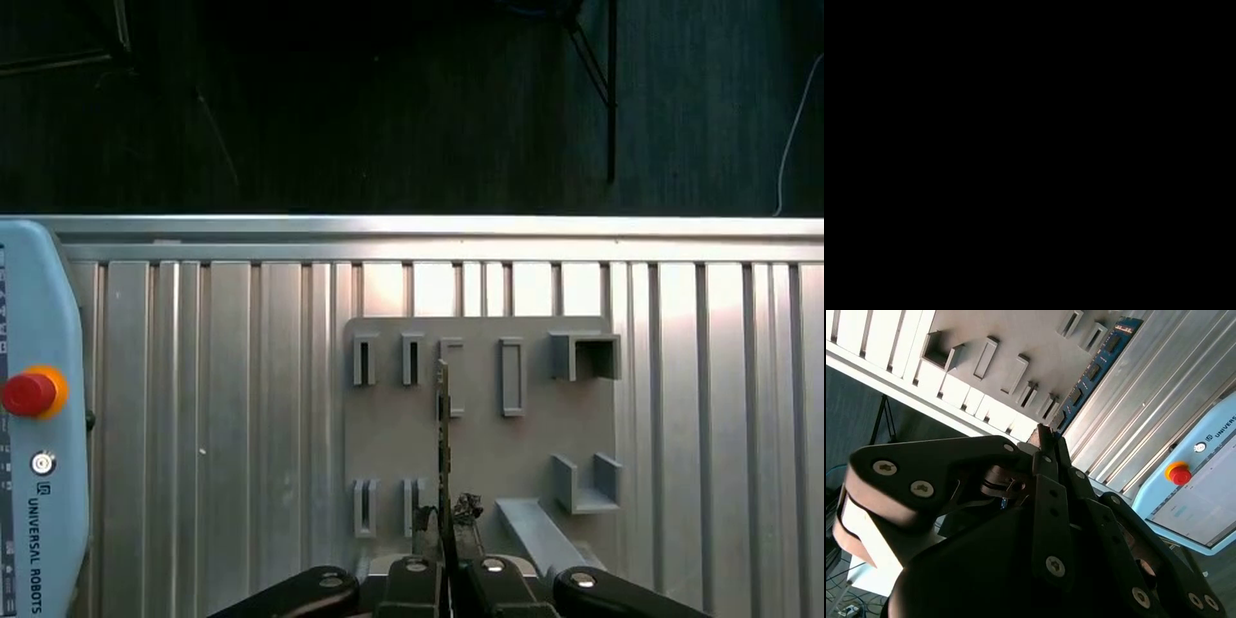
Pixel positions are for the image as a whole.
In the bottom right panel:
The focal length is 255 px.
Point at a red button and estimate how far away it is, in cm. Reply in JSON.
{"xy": [1179, 474], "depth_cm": 38.3}
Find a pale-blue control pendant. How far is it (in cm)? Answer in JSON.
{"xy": [1204, 496], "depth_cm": 43.2}
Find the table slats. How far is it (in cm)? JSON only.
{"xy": [1159, 394], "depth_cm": 37.5}
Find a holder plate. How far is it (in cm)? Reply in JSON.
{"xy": [1019, 336], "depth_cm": 33.7}
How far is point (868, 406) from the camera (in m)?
1.301
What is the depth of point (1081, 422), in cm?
40.3
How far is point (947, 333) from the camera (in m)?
0.339
